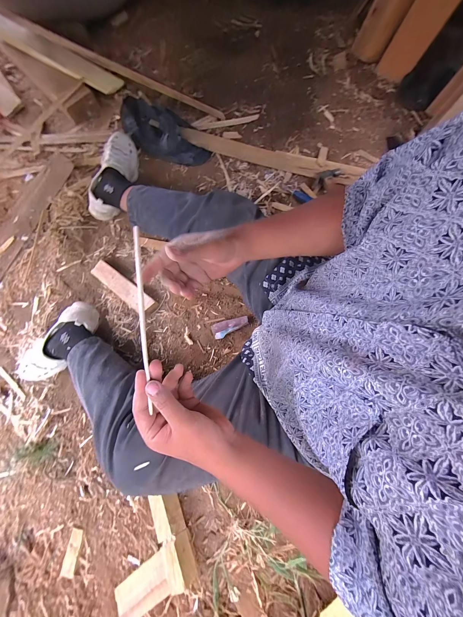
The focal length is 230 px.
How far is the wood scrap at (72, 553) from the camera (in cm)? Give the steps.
Opposite edges: (77, 528), (65, 578)
True span ≈ 13.0 cm
Span in pixels = √((77 − 65)² + (578 − 528)²) = 51 px
Distance = focal length × true span / span in pixels = 230 × 13.0 / 51 = 58.6 cm
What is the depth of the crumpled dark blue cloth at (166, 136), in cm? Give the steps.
Opposite edges: (120, 117), (211, 153)
True span ≈ 33.2 cm
Span in pixels = √((211 − 120)² + (153 − 117)²) = 98 px
Distance = focal length × true span / span in pixels = 230 × 33.2 / 98 = 77.9 cm
